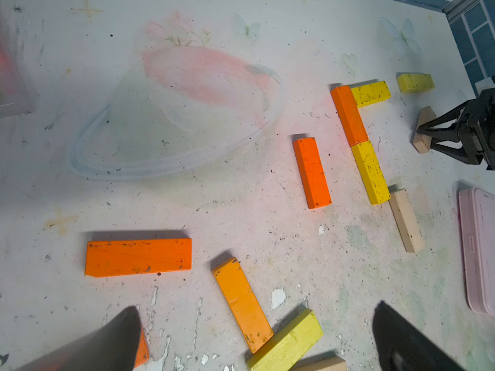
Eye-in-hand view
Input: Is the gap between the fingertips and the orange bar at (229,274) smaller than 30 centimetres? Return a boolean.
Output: True
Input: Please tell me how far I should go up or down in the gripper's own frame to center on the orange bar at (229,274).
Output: Down: 11.3 centimetres
